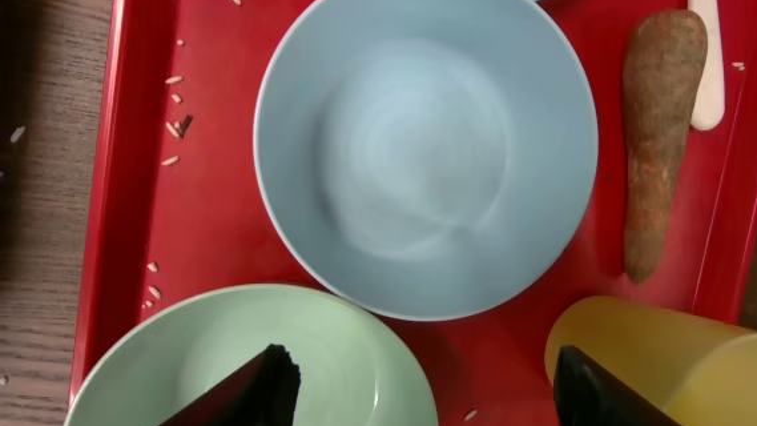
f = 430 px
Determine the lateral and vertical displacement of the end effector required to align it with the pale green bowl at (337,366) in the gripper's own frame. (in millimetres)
39 millimetres to the left and 72 millimetres down
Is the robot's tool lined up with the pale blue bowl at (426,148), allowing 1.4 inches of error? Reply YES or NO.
YES
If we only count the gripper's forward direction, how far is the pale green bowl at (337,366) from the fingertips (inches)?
2.8 inches
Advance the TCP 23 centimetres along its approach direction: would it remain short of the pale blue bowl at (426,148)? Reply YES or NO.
NO
